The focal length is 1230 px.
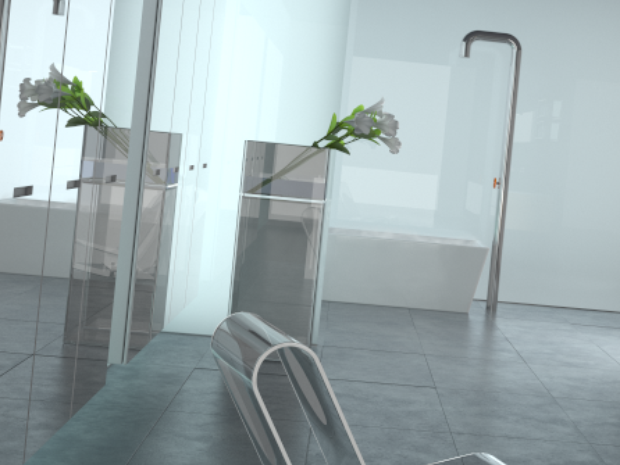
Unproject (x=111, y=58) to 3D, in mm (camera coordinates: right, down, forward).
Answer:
(-783, -694, 4997)

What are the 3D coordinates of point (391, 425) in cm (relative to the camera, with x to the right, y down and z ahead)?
(46, 107, 692)

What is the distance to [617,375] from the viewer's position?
9129mm

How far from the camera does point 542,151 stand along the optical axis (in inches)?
513

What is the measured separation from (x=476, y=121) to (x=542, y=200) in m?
1.12

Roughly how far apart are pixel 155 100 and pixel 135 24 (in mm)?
780

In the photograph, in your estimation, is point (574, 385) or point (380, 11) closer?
point (574, 385)

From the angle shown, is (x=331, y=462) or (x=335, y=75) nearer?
(x=331, y=462)

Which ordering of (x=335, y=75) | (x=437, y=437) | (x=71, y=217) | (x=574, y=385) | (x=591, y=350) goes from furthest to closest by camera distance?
(x=591, y=350) > (x=335, y=75) > (x=574, y=385) > (x=437, y=437) > (x=71, y=217)

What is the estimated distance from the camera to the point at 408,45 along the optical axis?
1301 cm

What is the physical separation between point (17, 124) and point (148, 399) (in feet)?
11.8

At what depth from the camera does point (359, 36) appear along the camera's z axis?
13.0 m

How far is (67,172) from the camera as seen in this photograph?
4455 millimetres

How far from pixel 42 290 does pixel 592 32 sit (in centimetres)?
977

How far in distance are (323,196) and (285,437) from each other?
2.44 meters

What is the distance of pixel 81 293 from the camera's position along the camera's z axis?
493 cm

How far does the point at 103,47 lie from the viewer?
482 cm

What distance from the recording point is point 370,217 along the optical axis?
13155 mm

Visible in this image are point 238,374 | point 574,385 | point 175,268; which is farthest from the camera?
point 574,385

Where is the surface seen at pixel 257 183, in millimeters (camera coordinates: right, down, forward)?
(-351, -336, 8533)

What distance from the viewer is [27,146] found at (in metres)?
3.88

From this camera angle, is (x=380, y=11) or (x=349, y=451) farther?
(x=380, y=11)

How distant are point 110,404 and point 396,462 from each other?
1.71 m
